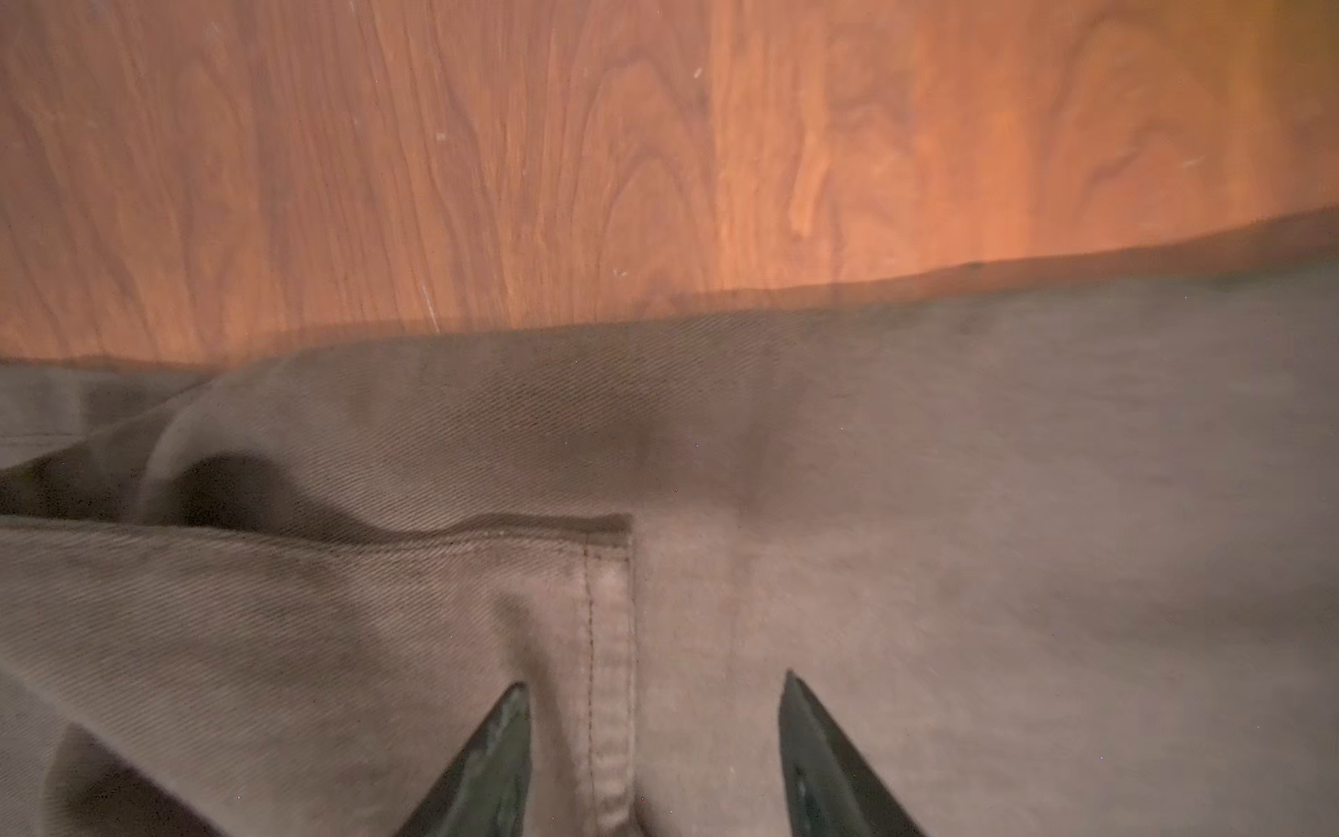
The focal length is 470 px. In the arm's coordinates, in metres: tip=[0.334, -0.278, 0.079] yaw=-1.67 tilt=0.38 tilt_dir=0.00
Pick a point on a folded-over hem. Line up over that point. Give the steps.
Folded-over hem: at (609, 616)
Where the gripper would land: (661, 579)
Offset right in the image ≈ -0.015 m
Offset up in the image ≈ -0.009 m
Image right, in the arm's axes = (cos(yaw), sin(yaw)) = (cos(-1.67), sin(-1.67)) = (-0.099, -0.995)
Image up, in the arm's axes = (-sin(yaw), cos(yaw)) = (0.995, -0.099)
Move = offset right × image right + offset up × image up = -0.015 × (-0.099, -0.995) + (-0.009) × (0.995, -0.099) = (-0.007, 0.016) m
New position = tip + move = (0.334, -0.278) + (-0.007, 0.016) = (0.327, -0.262) m
Distance to move = √((-0.007)² + 0.016²) = 0.017 m
Lined up to begin with (within 0.02 m)? 0.017 < 0.02, so yes
